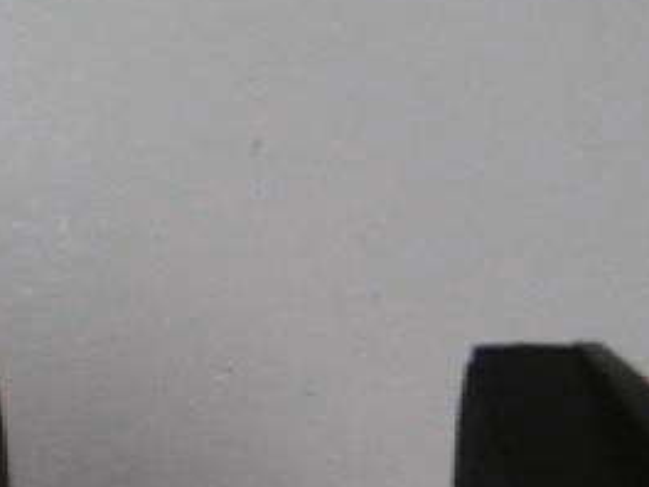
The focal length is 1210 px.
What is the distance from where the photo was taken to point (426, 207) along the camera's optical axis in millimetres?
388

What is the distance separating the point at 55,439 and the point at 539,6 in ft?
0.72

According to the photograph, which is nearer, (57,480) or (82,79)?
(57,480)

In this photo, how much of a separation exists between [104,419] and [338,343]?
72mm

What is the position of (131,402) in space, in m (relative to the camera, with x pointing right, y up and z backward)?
(-0.055, -0.045, -0.350)

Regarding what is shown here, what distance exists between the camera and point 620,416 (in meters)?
0.10

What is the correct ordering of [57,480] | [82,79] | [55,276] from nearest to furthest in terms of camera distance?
[57,480]
[55,276]
[82,79]

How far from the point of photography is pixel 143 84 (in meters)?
0.39

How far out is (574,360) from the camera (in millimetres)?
111

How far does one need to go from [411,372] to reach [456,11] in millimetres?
131

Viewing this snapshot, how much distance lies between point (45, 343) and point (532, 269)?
0.15 meters

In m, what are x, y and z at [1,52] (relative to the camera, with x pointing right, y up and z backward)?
(-0.107, 0.062, -0.389)

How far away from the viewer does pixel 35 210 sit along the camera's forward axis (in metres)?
0.37

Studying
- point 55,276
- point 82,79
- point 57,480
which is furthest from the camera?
point 82,79

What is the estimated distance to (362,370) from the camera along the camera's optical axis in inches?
14.33

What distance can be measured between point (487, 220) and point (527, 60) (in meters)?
0.06

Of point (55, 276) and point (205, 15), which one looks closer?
point (55, 276)

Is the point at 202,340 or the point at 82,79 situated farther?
the point at 82,79

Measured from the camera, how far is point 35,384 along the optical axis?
348 millimetres

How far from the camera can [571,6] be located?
0.43 metres

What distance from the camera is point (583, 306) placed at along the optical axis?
0.38m

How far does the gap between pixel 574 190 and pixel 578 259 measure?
0.02 metres

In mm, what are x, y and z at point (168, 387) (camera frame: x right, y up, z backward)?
(-45, -41, -353)
